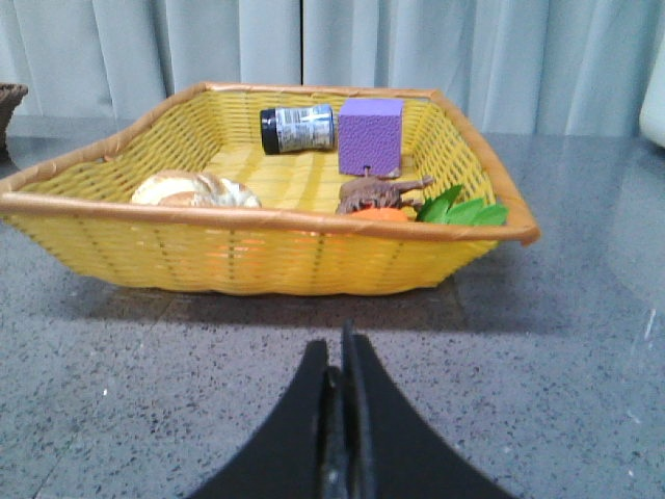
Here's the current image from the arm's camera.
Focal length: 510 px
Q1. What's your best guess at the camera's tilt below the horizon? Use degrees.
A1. 26

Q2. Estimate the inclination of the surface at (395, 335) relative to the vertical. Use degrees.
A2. 90

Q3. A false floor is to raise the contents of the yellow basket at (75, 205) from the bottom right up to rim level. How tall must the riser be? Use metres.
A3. 0.069

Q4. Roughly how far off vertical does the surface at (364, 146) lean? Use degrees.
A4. 4

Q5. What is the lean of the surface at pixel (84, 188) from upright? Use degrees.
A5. 32

